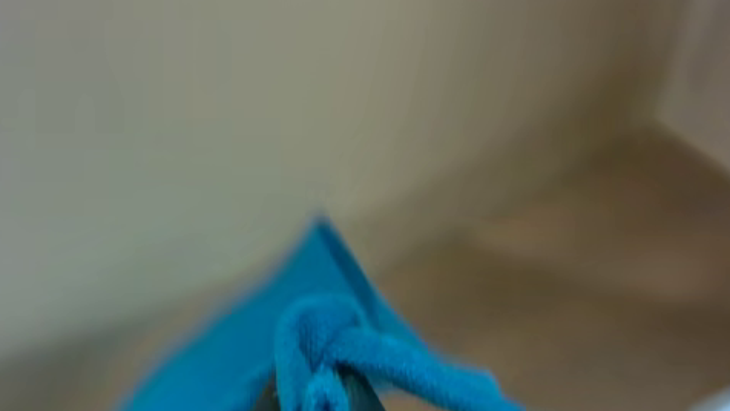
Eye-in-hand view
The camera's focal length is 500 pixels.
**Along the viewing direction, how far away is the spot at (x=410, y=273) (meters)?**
0.656 m

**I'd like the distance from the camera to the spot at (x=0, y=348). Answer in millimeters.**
455 mm

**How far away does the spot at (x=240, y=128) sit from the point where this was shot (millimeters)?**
401 mm

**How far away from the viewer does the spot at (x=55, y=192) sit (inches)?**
14.5 in

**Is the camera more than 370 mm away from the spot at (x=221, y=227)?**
yes

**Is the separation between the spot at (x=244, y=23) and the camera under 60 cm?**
yes

